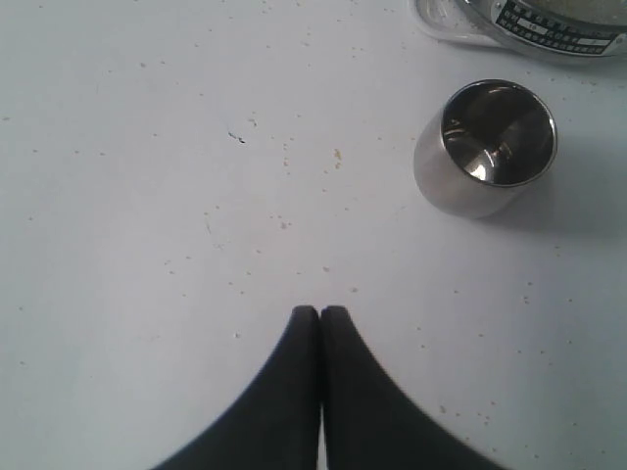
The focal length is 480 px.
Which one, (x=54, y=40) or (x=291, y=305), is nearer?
(x=291, y=305)

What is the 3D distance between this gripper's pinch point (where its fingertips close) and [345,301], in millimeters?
198

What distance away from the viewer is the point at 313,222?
33.0 centimetres

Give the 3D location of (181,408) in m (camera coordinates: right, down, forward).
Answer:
(-0.079, 0.118, 0.292)

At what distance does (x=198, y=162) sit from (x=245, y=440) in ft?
0.95

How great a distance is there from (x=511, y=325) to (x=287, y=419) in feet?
0.92

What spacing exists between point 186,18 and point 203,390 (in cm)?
27.0

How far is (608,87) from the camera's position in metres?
0.37

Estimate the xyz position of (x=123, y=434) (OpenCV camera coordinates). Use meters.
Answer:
(-0.111, 0.130, 0.287)

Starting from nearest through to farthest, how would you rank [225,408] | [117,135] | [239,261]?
[225,408]
[239,261]
[117,135]

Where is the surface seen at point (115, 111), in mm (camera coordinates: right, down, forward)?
(-141, -73, 348)

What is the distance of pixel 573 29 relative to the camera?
1.039 feet

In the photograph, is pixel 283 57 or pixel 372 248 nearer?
pixel 372 248

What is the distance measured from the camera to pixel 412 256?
0.33m

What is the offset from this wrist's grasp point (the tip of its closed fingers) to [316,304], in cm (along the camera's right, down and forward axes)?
(0.1, 2.7, 19.5)

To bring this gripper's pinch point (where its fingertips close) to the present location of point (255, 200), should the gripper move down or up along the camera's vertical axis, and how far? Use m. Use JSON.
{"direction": "up", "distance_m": 0.041}

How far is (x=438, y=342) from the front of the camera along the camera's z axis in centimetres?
30.9

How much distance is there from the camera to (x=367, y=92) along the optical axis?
0.36 meters

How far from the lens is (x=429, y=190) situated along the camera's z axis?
12.31 inches

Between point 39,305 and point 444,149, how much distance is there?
10.47 inches

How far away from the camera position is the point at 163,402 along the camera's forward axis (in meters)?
0.29

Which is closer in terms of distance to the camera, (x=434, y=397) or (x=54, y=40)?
(x=434, y=397)

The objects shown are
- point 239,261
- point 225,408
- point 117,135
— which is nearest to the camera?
point 225,408

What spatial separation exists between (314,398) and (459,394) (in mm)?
246

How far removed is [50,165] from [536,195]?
338 mm

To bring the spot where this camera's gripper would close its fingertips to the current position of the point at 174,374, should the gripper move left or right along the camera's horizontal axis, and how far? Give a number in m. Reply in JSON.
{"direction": "left", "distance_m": 0.086}

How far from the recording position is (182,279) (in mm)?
315
